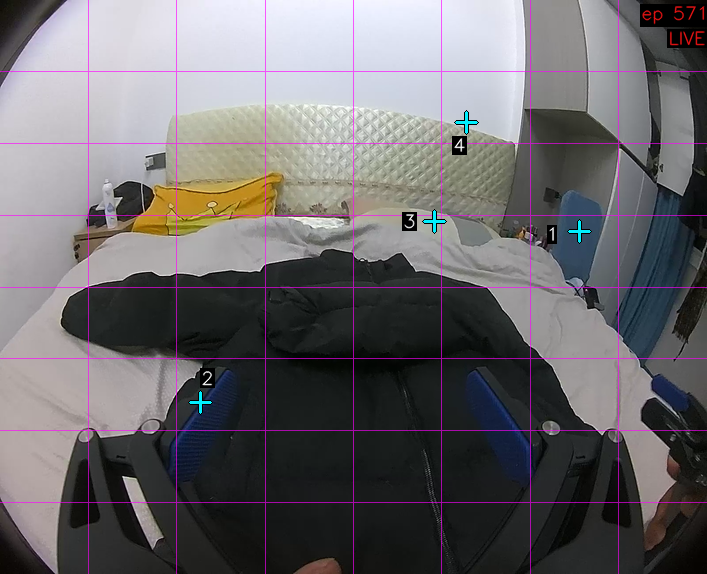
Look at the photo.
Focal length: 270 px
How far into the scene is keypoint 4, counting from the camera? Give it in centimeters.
102.8cm
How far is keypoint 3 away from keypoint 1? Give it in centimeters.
68.5cm
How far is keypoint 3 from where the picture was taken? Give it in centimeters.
91.7cm
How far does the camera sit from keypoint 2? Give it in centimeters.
8.0cm
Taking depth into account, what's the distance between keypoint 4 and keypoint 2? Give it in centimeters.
140.9cm
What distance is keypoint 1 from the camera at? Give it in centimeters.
82.9cm
